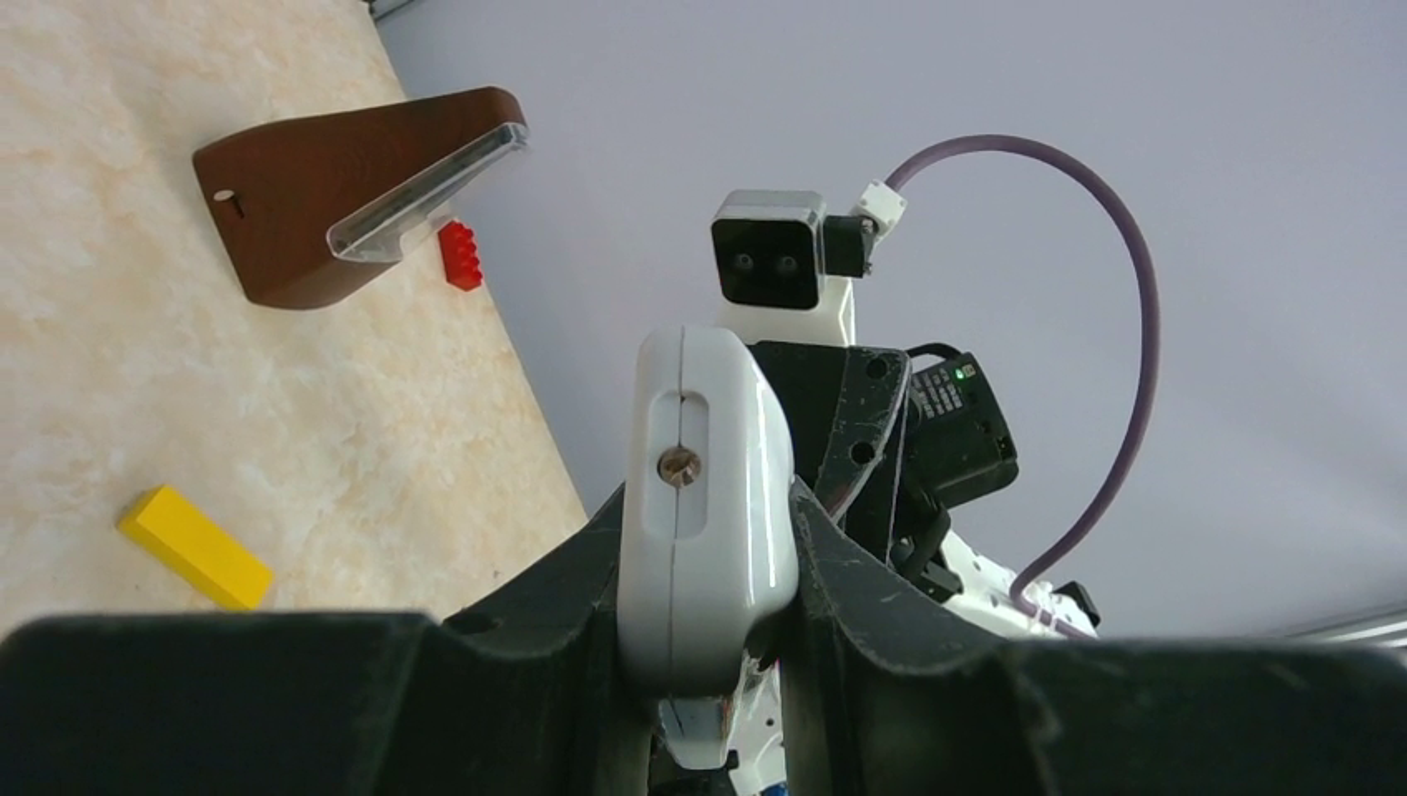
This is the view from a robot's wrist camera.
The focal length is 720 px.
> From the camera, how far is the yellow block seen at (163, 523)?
34.5 cm.
